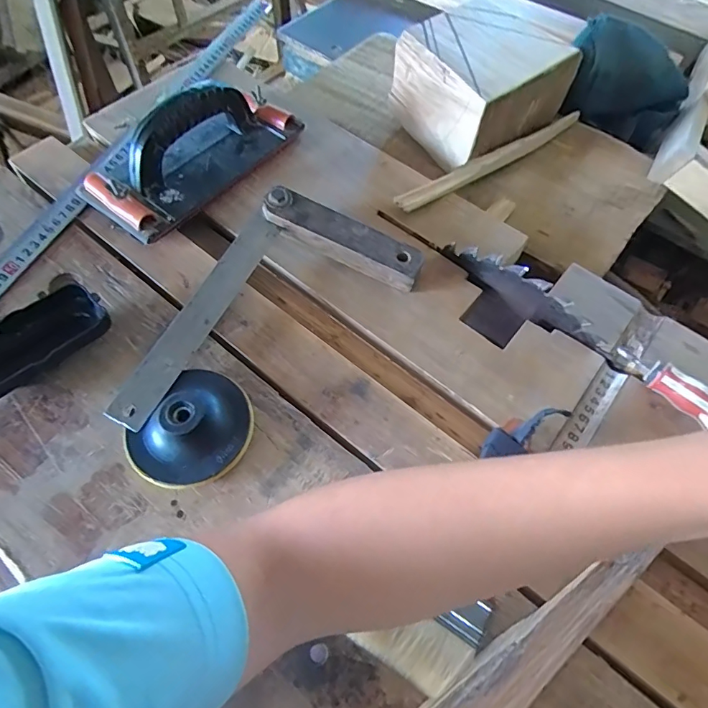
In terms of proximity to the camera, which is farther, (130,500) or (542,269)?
(542,269)

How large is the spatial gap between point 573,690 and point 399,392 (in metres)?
0.225

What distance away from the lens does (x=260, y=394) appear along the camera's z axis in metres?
0.368

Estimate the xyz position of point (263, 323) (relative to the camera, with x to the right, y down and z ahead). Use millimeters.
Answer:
(-78, -26, 401)

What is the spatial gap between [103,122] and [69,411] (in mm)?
351

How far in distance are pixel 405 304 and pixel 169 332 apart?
19.9 centimetres

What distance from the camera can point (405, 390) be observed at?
393 millimetres

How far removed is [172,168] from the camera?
46.5 centimetres

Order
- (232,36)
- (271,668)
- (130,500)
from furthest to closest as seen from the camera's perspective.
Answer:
(232,36), (130,500), (271,668)

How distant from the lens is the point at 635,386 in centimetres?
38.5

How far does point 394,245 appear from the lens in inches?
16.35

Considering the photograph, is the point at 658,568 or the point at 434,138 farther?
the point at 434,138

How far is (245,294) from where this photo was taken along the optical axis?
40.9 centimetres

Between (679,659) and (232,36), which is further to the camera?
(232,36)

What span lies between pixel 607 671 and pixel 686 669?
4.8cm

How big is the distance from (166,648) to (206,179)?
0.409 m

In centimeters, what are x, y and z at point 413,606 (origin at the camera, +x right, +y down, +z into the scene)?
(3.0, 12.8, 23.7)

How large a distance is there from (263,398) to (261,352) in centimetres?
4.1

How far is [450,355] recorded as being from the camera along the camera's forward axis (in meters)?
0.394

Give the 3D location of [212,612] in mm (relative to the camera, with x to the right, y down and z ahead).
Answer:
(-63, 115, 207)

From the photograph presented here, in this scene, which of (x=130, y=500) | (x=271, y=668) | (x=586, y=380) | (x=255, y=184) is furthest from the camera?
(x=255, y=184)

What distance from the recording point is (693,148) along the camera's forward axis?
501 millimetres

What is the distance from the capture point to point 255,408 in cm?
35.9
